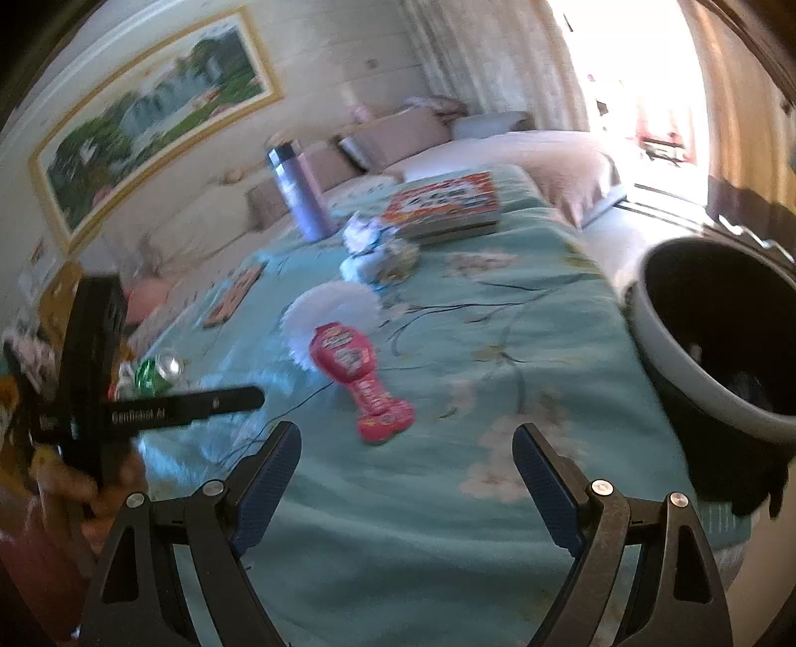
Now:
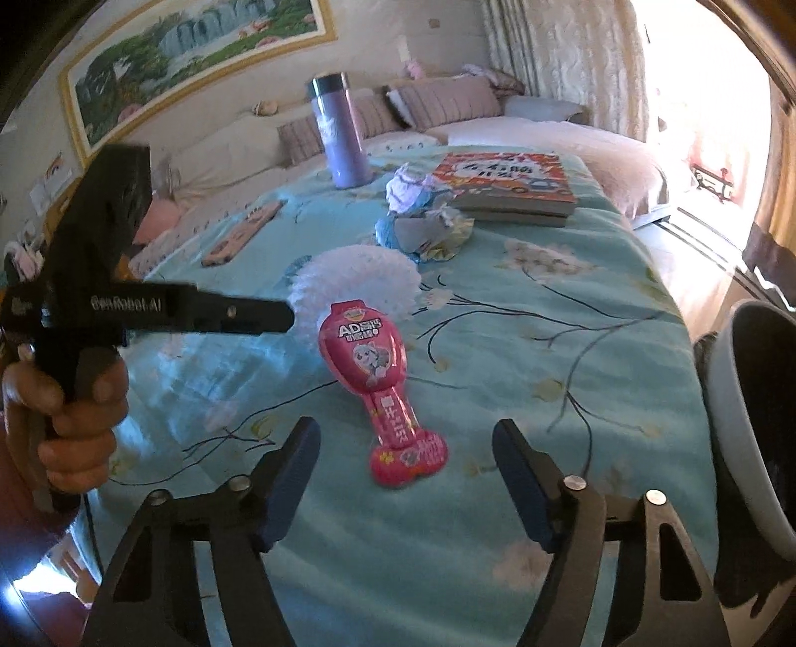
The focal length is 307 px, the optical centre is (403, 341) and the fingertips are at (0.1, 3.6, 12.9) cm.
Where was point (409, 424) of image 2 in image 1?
[383, 396]
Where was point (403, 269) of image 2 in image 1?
[363, 294]
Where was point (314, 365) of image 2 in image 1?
[312, 375]
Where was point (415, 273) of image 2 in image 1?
[374, 295]
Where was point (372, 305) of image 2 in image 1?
[346, 323]
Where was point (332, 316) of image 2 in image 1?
[316, 335]
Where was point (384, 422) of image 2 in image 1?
[364, 399]
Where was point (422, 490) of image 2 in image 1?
[399, 441]
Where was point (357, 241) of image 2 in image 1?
[331, 283]
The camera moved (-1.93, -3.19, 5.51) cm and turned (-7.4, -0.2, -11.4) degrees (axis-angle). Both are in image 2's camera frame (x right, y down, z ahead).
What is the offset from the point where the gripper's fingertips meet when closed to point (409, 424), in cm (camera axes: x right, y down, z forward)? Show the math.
Match in image 1: (383, 396)
Lens distortion: small
With the camera's turn undone = (383, 396) rotated by (7.4, 0.2, 11.4) degrees = (378, 351)
Shift in y = 351 - 424 = -73 px
Pixels from centre = 351 - 341 = 10 px
Depth = (focal length · move down - pixels from centre · move ahead) / shift = (307 · (-3.19) - 10 · 5.51) / (-73) = (-979.33 - 55.1) / (-73) = -1034.43 / (-73) = 14.2 cm
Right of the camera = (x - centre x) · depth / focal length = (409 - 403) · 14.2 / 307 = 0.3 cm
Down from the camera = (y - centre y) · depth / focal length = (424 - 341) · 14.2 / 307 = 3.8 cm
From the fingertips = (right, down, depth) - fingertips = (0.3, 3.8, 14.2) - (0.1, 3.6, 12.9) = (0.2, 0.2, 1.3) cm
Would closing now pinch that exact spot? maybe
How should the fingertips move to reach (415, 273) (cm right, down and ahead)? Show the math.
Match in image 1: (374, 295)
Lens distortion: small
With the camera's turn undone = (374, 295) rotated by (7.4, 0.2, 11.4) degrees = (388, 249)
Shift in x = 388 - 415 = -27 px
Pixels from centre = 388 - 403 = -15 px
Depth = (focal length · move right - pixels from centre · move ahead) / shift = (307 · (-1.93) - (-15) · 5.51) / (-27) = (-592.51 - (-82.65)) / (-27) = -509.86 / (-27) = 18.9 cm
Right of the camera = (x - centre x) · depth / focal length = (415 - 403) · 18.9 / 307 = 0.7 cm
Down from the camera = (y - centre y) · depth / focal length = (273 - 341) · 18.9 / 307 = -4.2 cm
From the fingertips = (right, down, depth) - fingertips = (0.7, -4.2, 18.9) - (0.1, 3.6, 12.9) = (0.6, -7.8, 6.0) cm
Would closing now pinch that exact spot? no
